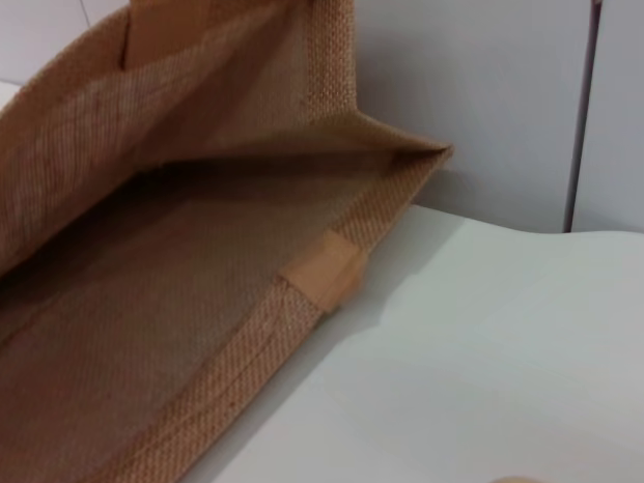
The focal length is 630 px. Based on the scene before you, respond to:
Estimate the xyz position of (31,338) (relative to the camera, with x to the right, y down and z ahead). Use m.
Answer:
(-0.142, 0.048, 0.312)

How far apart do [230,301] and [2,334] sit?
0.12 m

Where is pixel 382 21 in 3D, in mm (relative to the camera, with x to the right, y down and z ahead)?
(35, -127, 364)

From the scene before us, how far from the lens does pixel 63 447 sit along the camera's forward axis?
0.26 meters

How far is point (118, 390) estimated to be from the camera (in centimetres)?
27.7

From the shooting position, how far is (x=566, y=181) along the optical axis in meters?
0.35

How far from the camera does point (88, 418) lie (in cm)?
26.8

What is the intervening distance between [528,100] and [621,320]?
0.414 feet

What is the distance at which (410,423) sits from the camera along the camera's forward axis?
9.86 inches

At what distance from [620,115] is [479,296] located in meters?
0.12

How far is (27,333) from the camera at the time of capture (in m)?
0.32

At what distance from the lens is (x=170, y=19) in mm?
256

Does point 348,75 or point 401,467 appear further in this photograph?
point 348,75

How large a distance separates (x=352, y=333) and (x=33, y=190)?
15.9 cm

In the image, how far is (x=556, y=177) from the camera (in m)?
0.35

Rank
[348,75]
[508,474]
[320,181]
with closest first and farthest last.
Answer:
[508,474]
[348,75]
[320,181]

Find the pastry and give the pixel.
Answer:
[515,482]
